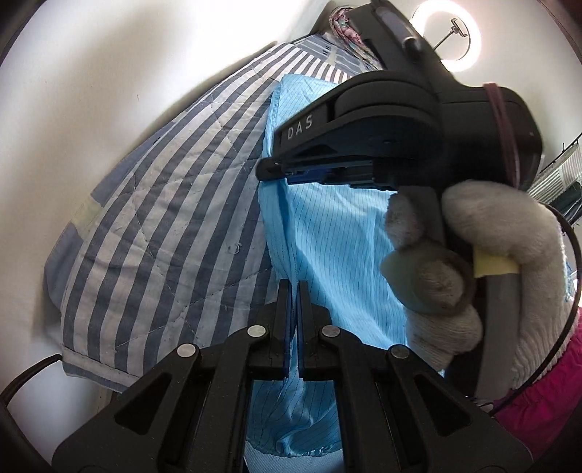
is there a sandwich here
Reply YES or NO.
NO.
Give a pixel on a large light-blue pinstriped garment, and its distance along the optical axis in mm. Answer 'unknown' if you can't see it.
(327, 233), 214 millimeters
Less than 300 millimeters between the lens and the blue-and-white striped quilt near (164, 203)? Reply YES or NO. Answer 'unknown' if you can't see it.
YES.
